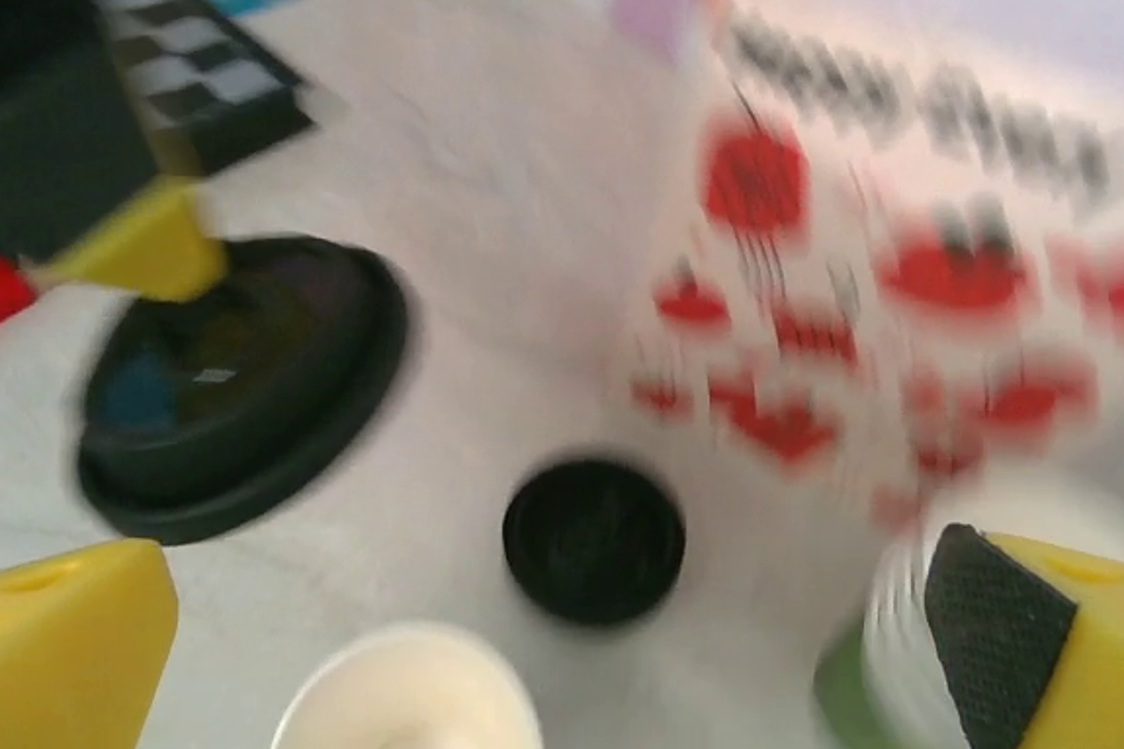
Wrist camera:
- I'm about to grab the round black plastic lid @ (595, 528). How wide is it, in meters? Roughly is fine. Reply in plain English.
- In reality, the round black plastic lid @ (595, 528) is 0.09 m wide.
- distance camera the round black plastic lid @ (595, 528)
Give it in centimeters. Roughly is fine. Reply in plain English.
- The distance from the camera to the round black plastic lid @ (595, 528) is 39 cm.
